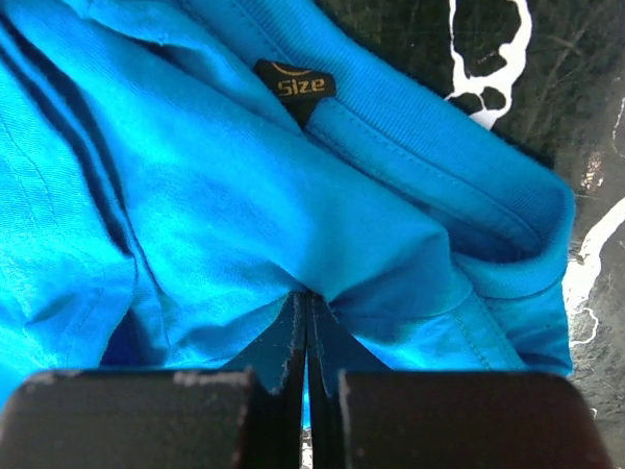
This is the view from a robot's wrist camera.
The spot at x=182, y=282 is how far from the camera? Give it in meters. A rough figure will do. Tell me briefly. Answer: The depth of the spot at x=182, y=282 is 0.13 meters.
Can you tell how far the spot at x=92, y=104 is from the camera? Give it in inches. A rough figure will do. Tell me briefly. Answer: From where the picture was taken, the spot at x=92, y=104 is about 4 inches away.
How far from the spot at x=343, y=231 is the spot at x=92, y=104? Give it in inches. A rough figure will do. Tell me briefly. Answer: A string stretched from the spot at x=92, y=104 to the spot at x=343, y=231 would measure 3 inches.
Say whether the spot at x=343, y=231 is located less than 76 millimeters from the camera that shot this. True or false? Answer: False
